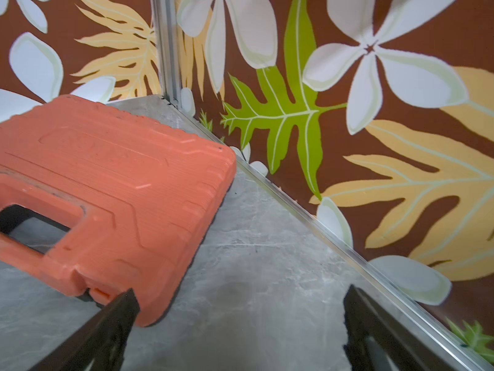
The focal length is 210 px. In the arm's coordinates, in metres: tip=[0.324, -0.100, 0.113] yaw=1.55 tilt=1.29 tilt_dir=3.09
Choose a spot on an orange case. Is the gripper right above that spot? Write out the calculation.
Orange case: pixel (123, 178)
Spot straight below the gripper: (228, 356)
Offset right in the picture ~ -0.108 m
Offset up in the picture ~ 0.114 m
Picture right, in the arm's axes = (cos(yaw), sin(yaw)) = (cos(1.55), sin(1.55)) = (0.021, 1.000)
Picture up, in the arm's axes = (-sin(yaw), cos(yaw)) = (-1.000, 0.021)
Move = offset right * picture right + offset up * picture up = -0.108 * (0.021, 1.000) + 0.114 * (-1.000, 0.021) = (-0.116, -0.106) m
Target = tip + move = (0.324, -0.100) + (-0.116, -0.106) = (0.208, -0.206) m
Distance to move = sqrt((-0.116)**2 + (-0.106)**2) = 0.157 m
Lined up (within 0.02 m)? 0.157 >= 0.02, so no
